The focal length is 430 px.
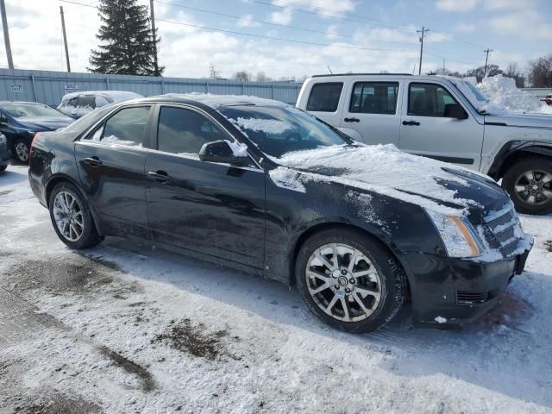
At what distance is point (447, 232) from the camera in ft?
8.46

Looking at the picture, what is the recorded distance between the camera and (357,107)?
688 cm

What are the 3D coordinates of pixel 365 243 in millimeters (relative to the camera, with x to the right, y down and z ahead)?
(573, 235, 2734)

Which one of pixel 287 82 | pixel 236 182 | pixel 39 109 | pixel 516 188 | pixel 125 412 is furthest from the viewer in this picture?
pixel 287 82

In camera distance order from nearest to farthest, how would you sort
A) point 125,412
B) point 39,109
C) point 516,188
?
point 125,412 → point 516,188 → point 39,109

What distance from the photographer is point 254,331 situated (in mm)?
2992

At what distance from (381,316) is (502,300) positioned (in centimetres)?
122

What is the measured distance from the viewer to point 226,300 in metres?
3.43

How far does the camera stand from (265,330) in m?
3.00

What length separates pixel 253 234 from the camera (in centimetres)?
322

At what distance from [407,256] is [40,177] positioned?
4.05 m

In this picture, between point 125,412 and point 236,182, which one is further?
point 236,182

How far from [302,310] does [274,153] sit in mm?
1229

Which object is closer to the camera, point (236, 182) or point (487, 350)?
point (487, 350)

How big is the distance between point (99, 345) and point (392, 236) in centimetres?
204

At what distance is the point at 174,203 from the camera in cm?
360

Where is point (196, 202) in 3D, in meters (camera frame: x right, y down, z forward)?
(-0.65, -0.04, 3.46)

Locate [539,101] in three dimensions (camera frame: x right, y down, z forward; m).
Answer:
(10.71, -4.30, 17.31)

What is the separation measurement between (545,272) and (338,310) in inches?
86.0

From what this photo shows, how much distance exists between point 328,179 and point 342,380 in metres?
1.28

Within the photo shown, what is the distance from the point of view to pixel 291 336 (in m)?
2.92

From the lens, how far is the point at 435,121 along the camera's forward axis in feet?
20.5

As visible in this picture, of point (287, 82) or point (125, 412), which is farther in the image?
point (287, 82)
